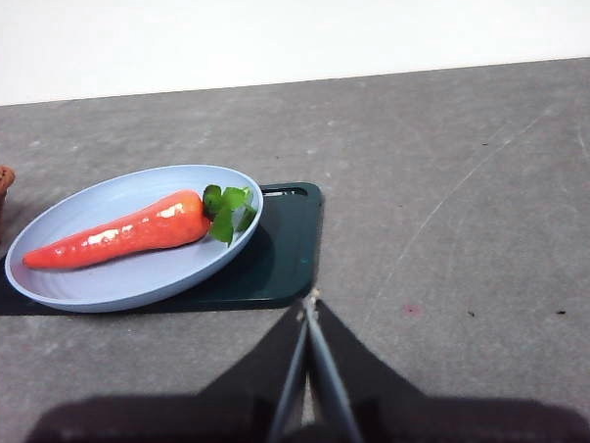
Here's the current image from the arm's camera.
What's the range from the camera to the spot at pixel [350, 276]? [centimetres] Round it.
31 cm
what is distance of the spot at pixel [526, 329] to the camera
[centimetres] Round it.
26 cm
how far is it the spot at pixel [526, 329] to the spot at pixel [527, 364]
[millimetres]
25 mm
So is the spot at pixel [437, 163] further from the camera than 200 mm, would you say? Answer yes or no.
yes
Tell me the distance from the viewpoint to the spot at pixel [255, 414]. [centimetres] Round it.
6 cm
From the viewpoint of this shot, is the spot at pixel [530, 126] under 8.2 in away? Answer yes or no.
no
